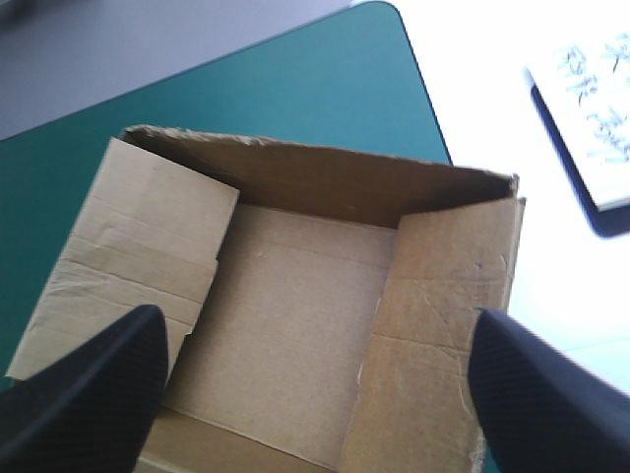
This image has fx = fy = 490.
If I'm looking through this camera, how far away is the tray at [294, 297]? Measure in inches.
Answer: 15.6 inches
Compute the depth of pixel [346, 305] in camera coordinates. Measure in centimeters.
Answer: 37.9 centimeters
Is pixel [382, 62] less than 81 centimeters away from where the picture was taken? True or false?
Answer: true
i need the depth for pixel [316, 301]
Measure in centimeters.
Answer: 38.7 centimeters
